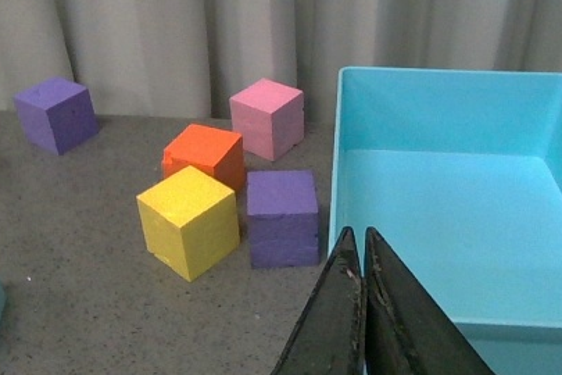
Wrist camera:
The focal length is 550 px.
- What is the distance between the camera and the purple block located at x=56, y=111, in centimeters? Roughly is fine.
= 62
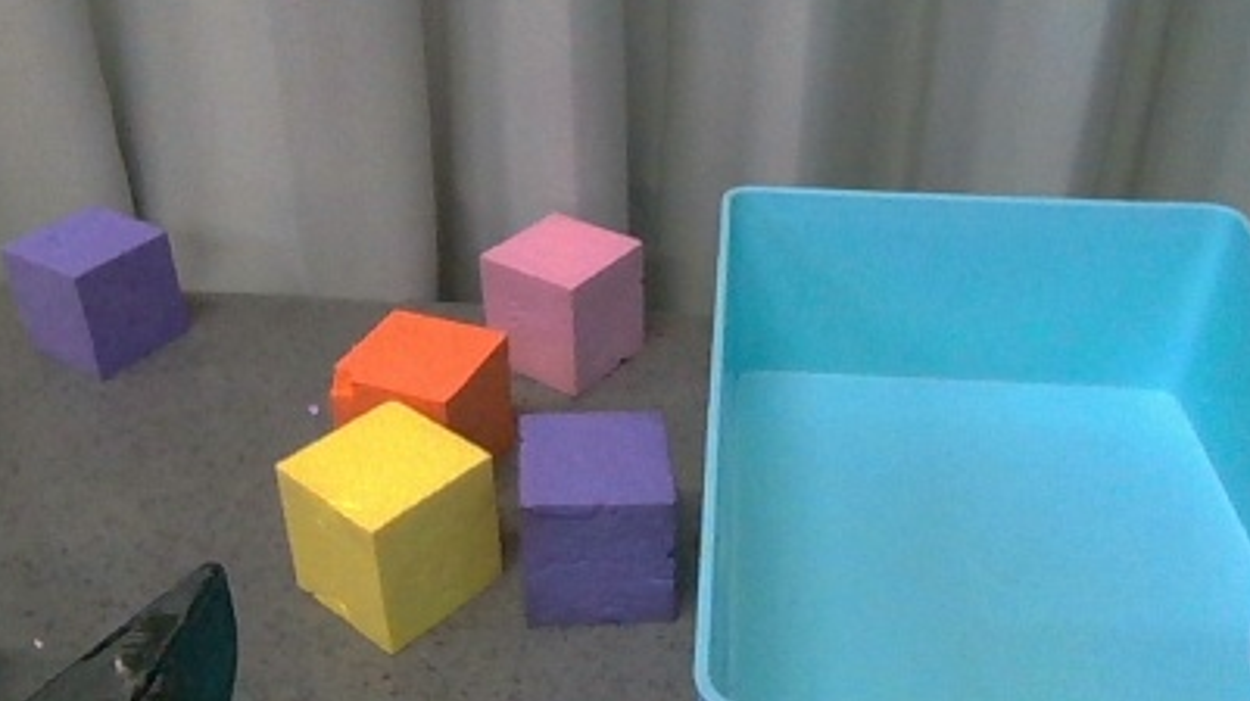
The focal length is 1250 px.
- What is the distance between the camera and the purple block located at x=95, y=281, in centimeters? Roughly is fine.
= 63
